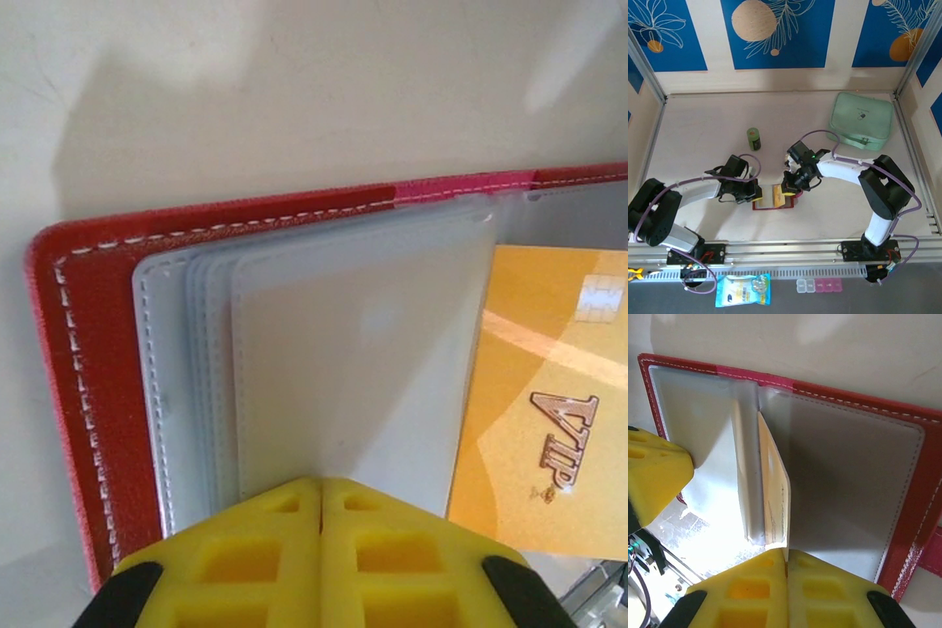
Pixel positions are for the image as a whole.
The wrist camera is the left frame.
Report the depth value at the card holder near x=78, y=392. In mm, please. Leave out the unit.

65

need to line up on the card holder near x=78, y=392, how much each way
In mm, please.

left: 31, up: 35

